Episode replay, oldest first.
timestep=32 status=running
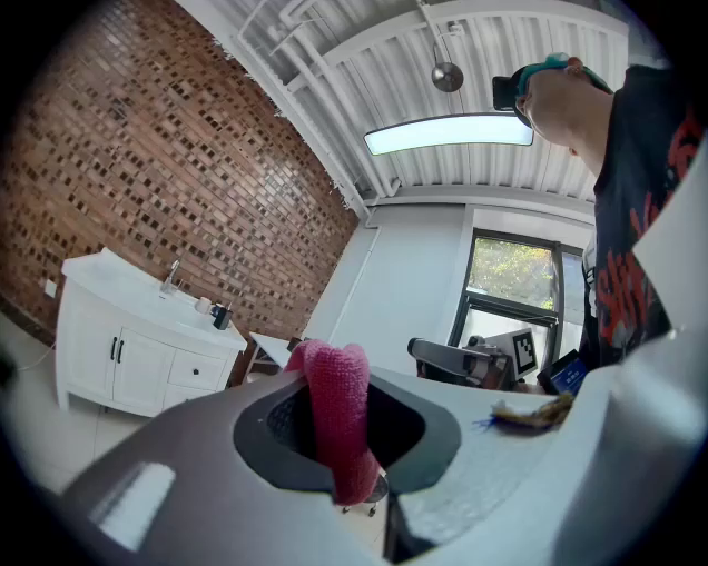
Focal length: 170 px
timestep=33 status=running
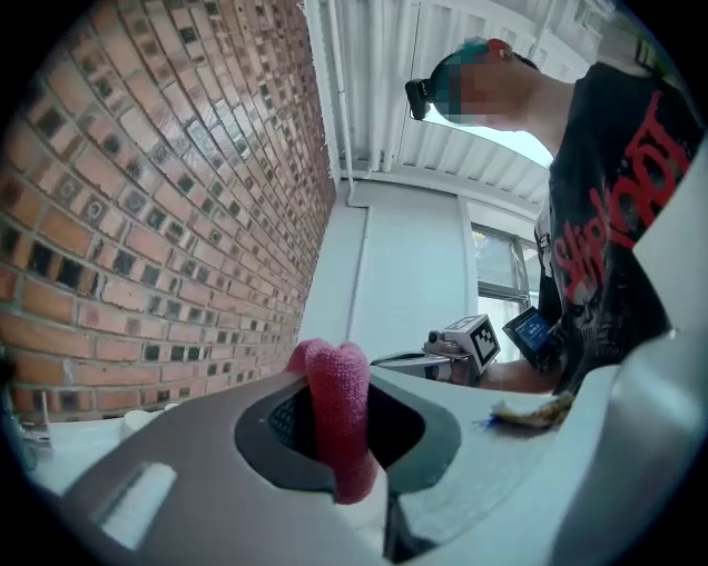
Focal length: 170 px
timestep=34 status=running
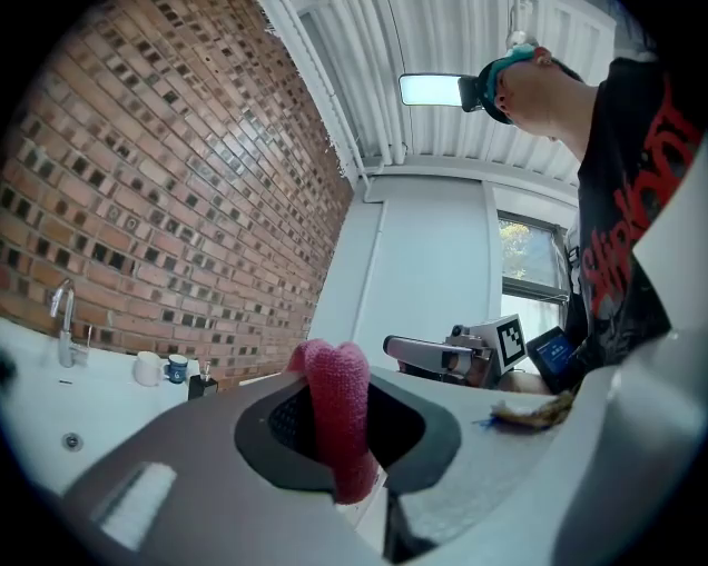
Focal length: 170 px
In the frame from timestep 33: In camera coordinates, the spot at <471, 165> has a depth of 1.42 meters.
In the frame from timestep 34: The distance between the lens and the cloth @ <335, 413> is 0.07 meters.
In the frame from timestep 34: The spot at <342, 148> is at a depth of 1.35 meters.
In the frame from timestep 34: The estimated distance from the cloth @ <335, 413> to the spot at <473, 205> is 1.86 meters.
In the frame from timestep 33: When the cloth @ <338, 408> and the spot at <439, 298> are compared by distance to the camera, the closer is the cloth @ <338, 408>.
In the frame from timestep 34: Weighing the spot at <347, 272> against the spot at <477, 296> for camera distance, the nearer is the spot at <477, 296>.
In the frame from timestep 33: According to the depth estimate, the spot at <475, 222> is 1.76 meters from the camera.
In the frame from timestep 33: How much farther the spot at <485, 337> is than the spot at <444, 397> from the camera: 0.14 meters.
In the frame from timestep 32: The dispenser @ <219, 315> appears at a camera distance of 0.90 meters.
